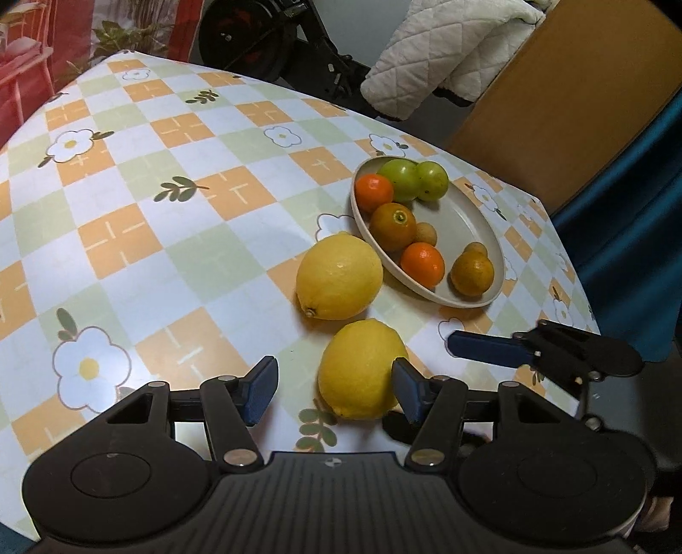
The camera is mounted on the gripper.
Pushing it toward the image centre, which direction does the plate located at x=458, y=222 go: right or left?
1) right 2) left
2
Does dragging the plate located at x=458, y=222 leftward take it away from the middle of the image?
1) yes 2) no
2
